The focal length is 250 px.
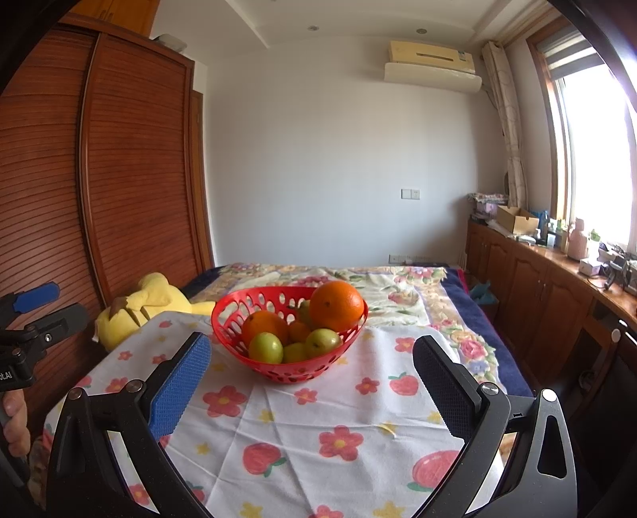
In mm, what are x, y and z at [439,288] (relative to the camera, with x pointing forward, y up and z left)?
(1200, -136, -691)

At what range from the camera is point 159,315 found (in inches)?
20.99

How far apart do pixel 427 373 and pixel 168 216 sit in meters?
1.316

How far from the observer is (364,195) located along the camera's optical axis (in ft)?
6.735

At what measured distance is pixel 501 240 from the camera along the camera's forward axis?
1.357 meters

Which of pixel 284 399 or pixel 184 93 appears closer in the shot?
pixel 284 399

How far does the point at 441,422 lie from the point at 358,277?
3.765ft

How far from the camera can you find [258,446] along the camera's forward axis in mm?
237

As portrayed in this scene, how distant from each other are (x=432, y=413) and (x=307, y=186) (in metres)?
2.062

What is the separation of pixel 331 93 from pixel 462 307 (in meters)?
1.948

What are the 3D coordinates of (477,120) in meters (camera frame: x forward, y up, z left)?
(1.583, 1.312, -1.518)

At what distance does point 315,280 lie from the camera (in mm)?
1365

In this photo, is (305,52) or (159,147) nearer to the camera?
(159,147)

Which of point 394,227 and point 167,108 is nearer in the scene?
point 167,108

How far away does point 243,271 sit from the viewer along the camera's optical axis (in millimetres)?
1465

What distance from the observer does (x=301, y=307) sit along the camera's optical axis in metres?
0.415

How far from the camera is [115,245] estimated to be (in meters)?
0.761

